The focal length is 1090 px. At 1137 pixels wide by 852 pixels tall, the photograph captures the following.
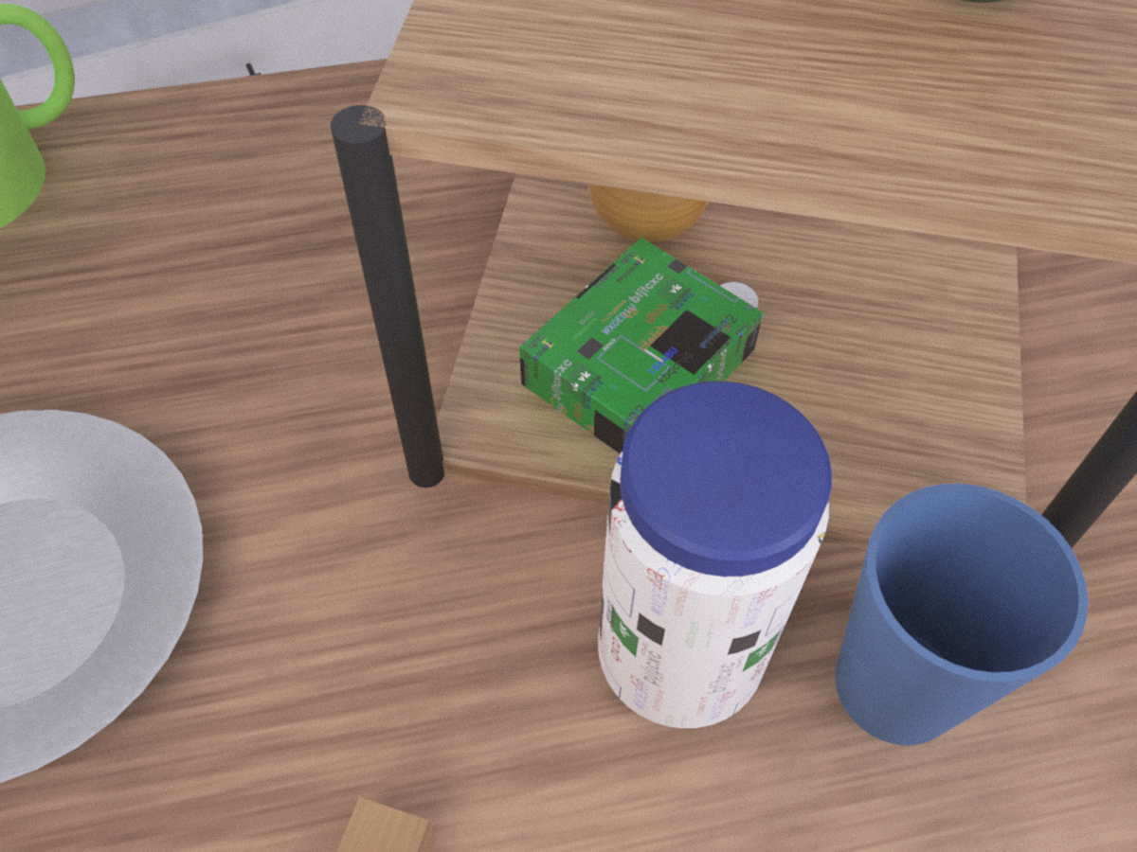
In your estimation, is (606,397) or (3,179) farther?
(3,179)

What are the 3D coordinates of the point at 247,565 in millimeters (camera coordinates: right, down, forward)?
(-139, 60, 470)

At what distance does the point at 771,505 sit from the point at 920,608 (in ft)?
0.502

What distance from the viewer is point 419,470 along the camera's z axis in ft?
1.573

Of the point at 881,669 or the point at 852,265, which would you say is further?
the point at 852,265

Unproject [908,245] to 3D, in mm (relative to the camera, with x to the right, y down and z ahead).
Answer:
(176, -93, 562)

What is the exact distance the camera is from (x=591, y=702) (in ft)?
1.437

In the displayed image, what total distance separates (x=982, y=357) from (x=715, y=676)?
0.238 metres

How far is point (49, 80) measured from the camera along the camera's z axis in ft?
4.583

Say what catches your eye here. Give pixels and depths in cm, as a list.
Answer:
- jar [707, 547]: 30.9 cm

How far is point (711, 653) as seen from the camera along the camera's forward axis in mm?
361

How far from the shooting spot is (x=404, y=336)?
401mm

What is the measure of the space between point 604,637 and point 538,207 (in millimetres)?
256

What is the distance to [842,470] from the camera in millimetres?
487

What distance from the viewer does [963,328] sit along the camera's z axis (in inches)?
20.94

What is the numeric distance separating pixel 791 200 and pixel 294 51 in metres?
1.355

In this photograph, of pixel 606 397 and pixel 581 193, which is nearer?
pixel 606 397

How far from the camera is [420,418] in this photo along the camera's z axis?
447 millimetres
